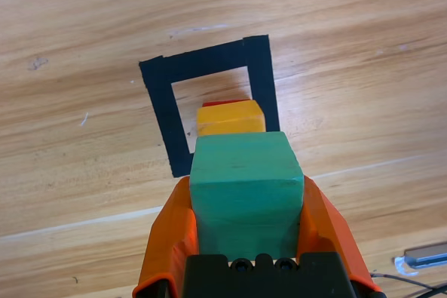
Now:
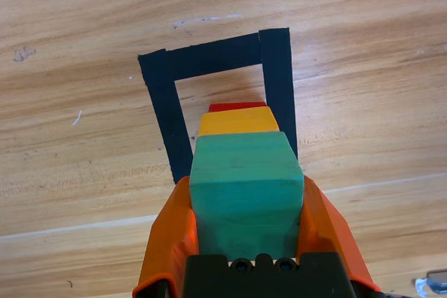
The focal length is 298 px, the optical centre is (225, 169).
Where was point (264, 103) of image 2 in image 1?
[251, 100]
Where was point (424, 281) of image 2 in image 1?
[402, 258]
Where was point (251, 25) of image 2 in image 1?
[236, 33]
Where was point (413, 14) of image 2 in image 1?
[370, 21]
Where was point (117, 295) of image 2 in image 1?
[121, 289]
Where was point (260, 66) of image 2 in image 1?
[245, 68]
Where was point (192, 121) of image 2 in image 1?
[188, 118]
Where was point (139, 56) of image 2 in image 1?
[140, 63]
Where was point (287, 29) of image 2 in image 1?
[267, 35]
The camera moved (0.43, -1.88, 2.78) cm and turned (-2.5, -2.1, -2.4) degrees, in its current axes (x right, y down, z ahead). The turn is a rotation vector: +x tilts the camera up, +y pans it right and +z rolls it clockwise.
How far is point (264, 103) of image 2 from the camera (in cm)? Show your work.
Same point in image 1: (251, 100)
Lens distortion: small
With the camera's turn undone = (251, 100) rotated by (2.5, 2.1, 2.4) degrees = (266, 87)
Shift in y = 87 − 103 = -16 px
Pixels from centre = 87 − 169 = -82 px
Depth = (focal length × move down − pixels from centre × move ahead) / shift = (298 × (-1.88) − (-82) × 2.78) / (-16) = (-560.24 − (-227.96)) / (-16) = -332.28 / (-16) = 20.8 cm
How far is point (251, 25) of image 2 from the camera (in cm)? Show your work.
Same point in image 1: (236, 33)
Lens distortion: small
With the camera's turn undone = (236, 33) rotated by (2.5, 2.1, 2.4) degrees = (253, 17)
Shift in y = 17 − 25 = -8 px, too small to triangulate
Estimated depth ≈ 19.1 cm
